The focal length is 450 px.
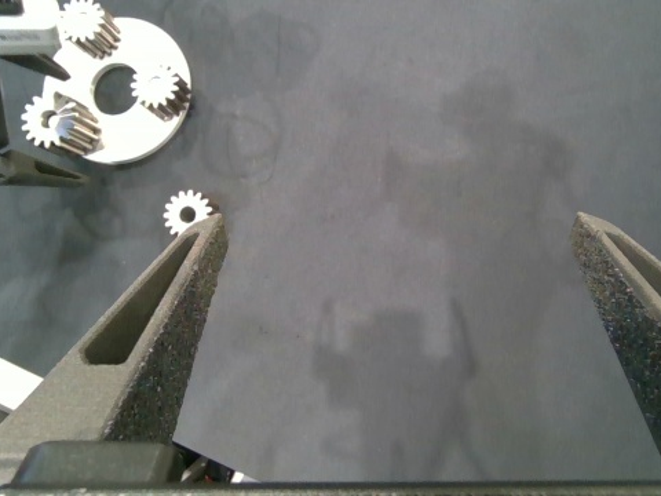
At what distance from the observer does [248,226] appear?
1.311 feet

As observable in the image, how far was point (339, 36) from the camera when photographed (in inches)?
16.02

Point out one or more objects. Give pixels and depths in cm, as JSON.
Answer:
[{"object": "plate", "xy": [120, 137], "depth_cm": 41.4}]

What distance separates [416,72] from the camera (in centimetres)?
39.4

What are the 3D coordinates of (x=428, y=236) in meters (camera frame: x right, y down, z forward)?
(0.084, -0.010, 0.378)

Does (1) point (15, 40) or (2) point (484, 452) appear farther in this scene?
(2) point (484, 452)

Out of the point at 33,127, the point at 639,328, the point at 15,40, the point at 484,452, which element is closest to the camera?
the point at 639,328

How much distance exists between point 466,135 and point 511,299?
14.6 cm

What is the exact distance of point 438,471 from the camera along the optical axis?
357 mm

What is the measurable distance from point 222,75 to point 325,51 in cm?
9.8

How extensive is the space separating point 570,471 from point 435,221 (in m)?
0.229

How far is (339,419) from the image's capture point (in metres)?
0.372

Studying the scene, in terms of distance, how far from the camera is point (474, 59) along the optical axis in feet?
1.274

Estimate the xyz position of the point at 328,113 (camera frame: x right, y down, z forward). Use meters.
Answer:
(-0.001, -0.120, 0.401)

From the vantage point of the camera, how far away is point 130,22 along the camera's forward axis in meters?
0.420

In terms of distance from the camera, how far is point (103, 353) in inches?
3.34

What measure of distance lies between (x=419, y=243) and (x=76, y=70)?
0.352 meters
